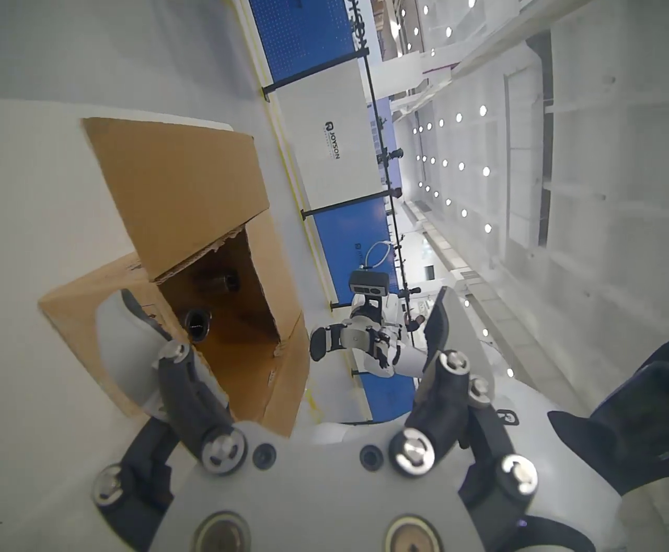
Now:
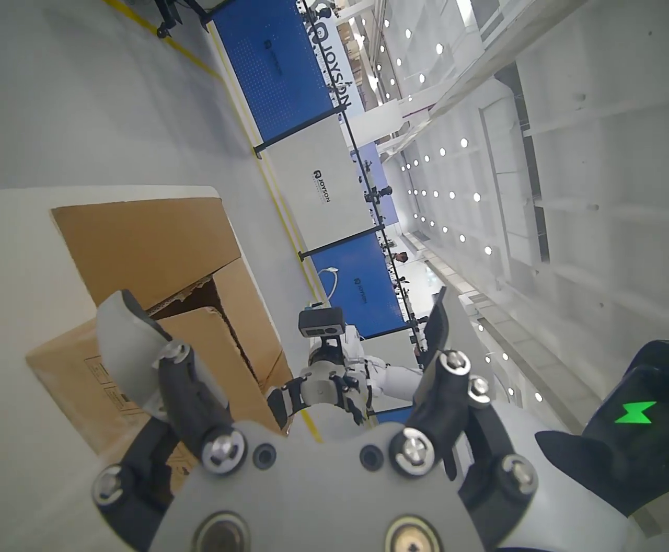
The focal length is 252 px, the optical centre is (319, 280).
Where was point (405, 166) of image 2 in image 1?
[418, 128]
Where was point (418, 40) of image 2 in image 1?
out of view
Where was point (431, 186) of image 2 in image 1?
[442, 154]
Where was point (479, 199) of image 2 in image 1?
[488, 173]
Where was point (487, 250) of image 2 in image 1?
[487, 228]
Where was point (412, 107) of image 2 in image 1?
[434, 63]
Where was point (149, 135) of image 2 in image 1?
[150, 61]
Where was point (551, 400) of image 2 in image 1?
[522, 377]
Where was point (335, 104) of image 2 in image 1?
[357, 47]
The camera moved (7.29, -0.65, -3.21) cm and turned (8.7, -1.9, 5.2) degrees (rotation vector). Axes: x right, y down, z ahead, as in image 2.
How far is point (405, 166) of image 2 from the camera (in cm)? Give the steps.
Same point in image 1: (418, 128)
Lens distortion: small
With the camera's turn undone = (418, 128) rotated by (-8.7, 1.9, -5.2) degrees = (408, 167)
Shift in x = 408 - 405 = 3 px, too small to triangulate
Depth by eye ≈ 699.2 cm
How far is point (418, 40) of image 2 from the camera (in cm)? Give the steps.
Same point in image 1: out of view, so can't triangulate
Depth by eye ≈ 518.8 cm
